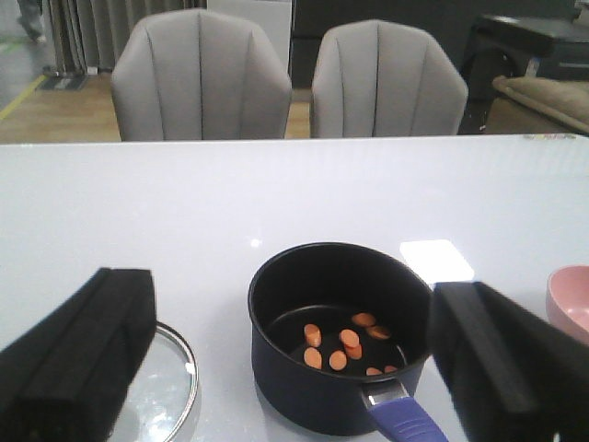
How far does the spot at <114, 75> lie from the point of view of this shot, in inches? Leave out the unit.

46.0

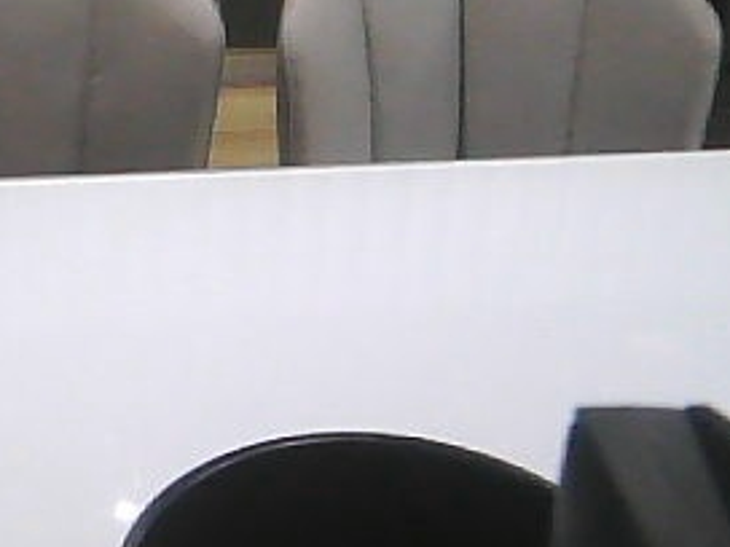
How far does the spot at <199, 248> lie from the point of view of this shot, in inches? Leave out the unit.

32.5

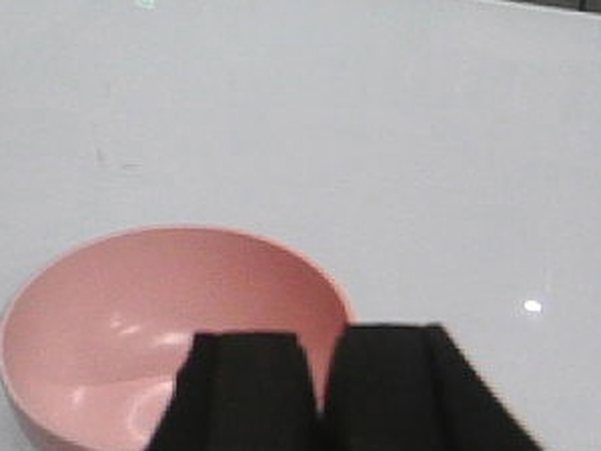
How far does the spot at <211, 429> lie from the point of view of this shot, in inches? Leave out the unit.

3.7

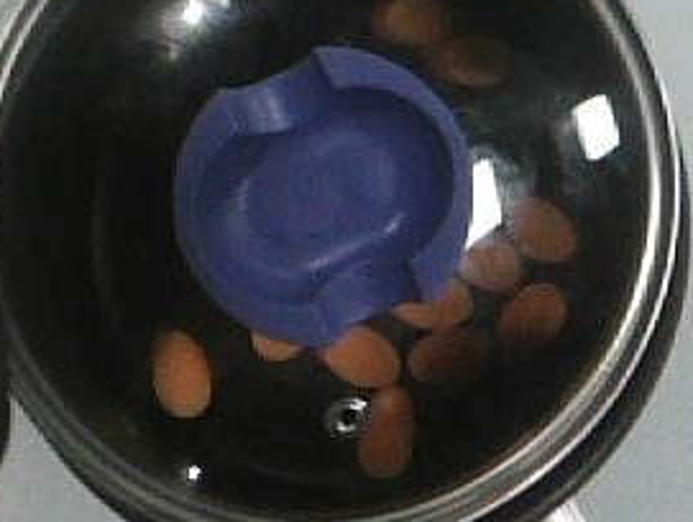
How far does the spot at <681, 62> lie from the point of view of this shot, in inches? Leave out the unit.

15.4

